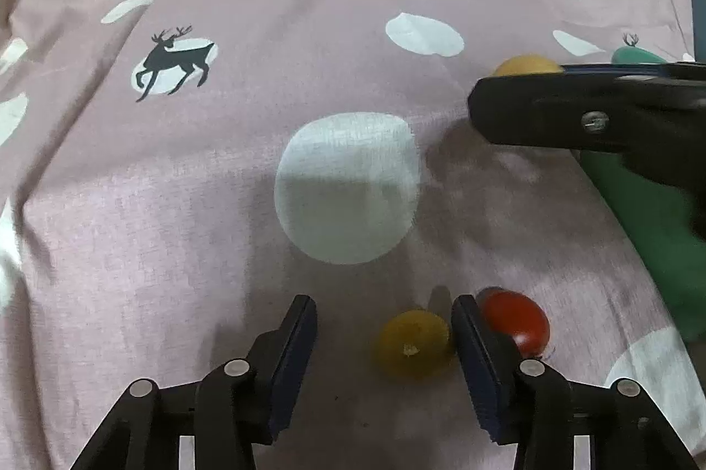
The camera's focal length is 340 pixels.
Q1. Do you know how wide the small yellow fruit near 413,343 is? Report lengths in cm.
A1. approx. 2.7 centimetres

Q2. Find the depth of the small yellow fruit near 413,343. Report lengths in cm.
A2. approx. 10.4 centimetres

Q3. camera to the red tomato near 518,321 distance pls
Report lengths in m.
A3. approx. 0.113 metres

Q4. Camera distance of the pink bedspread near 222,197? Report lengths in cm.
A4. approx. 12.6 centimetres

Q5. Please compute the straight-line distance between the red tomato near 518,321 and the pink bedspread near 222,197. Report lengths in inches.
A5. approx. 4.9 inches

